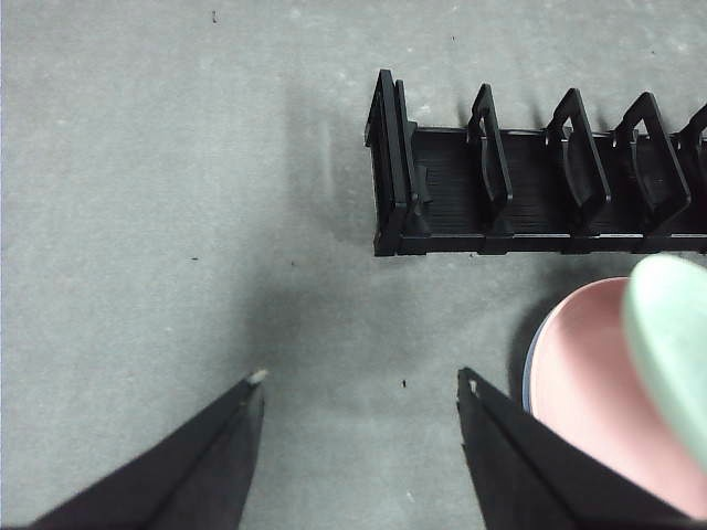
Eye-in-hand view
**Question:** From the viewpoint of this shot, is the black dish rack near (x=531, y=188) under 10in away? (Y/N)
**Answer:** N

**Question:** From the viewpoint of this shot, is pixel (x=227, y=28) under 30in away? (Y/N)
**Answer:** Y

**Question:** From the viewpoint of this shot, is the bare table near (x=165, y=221) under 30in away? (Y/N)
**Answer:** Y

